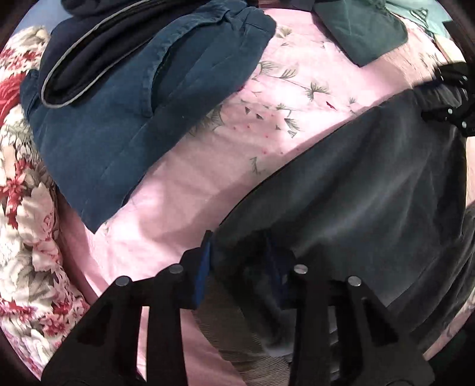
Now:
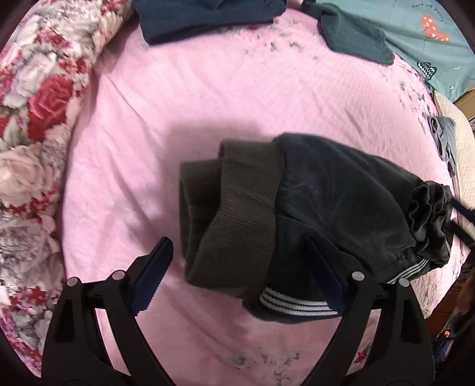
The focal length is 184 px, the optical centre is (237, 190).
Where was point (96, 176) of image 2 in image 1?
out of view
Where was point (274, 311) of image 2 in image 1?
moved
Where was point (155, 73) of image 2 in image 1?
hidden
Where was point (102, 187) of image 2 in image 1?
out of view
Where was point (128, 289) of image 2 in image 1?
on the gripper
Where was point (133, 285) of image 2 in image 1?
on the gripper
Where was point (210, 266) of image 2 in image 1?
moved
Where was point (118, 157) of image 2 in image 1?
out of view
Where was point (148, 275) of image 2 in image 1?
on the gripper
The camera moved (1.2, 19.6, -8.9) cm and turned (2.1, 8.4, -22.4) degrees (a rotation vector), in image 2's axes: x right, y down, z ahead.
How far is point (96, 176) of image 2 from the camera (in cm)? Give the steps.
In image 1: out of view, so can't triangulate
Depth by eye ≈ 14.7 cm
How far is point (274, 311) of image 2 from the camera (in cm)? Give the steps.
In image 1: it moved, so can't triangulate
Depth by eye ≈ 9.0 cm
